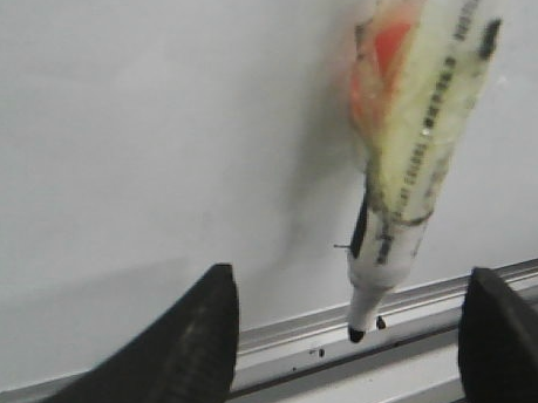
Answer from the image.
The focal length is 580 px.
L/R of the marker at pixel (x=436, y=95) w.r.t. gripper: right
